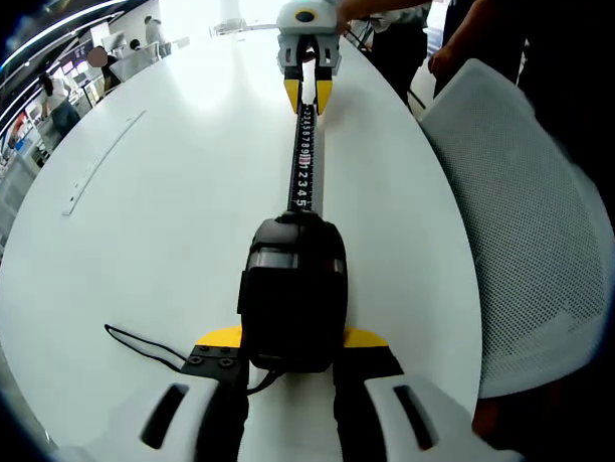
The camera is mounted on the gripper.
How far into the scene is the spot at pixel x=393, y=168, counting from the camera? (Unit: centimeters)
23.8 cm
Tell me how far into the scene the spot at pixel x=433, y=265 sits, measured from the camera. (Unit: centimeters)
17.7 cm
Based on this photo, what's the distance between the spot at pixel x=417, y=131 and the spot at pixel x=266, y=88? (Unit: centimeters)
29.3 cm
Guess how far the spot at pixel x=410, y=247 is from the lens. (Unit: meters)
0.185 m
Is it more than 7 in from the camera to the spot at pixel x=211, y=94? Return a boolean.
True
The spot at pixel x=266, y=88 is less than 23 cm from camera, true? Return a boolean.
False
